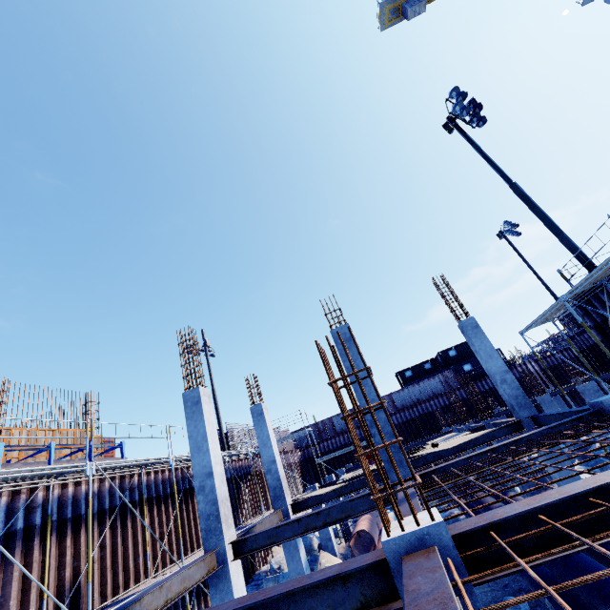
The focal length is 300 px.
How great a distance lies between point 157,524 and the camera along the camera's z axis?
43.7 feet

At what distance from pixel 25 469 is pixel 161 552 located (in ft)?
26.1

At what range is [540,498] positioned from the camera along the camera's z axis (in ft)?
9.41

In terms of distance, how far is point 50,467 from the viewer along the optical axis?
8.57m

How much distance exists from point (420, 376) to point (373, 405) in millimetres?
42994

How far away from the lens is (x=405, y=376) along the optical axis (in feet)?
141

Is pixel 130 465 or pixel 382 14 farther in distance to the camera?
pixel 382 14

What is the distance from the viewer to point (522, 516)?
2824mm

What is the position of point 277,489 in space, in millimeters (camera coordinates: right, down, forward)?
(-1097, 7450, 12320)

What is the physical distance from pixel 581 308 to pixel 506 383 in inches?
181

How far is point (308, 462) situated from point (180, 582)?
31.5 metres

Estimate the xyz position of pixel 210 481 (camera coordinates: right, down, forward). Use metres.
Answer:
(-2.57, 4.79, 8.27)

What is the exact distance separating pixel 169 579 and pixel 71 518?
6886mm

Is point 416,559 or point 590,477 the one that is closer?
point 416,559

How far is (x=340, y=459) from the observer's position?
3434 cm

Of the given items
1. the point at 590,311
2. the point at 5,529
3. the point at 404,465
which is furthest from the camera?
the point at 590,311

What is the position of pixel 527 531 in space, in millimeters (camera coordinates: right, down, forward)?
(2025, 2060, 2775)

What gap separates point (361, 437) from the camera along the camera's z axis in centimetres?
3472

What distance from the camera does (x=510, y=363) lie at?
1527 inches

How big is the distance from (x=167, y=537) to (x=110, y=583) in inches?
129

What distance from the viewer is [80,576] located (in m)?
9.59

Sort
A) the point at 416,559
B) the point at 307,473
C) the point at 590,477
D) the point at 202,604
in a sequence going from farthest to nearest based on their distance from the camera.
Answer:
the point at 307,473 → the point at 202,604 → the point at 590,477 → the point at 416,559

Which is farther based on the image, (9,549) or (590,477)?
(9,549)
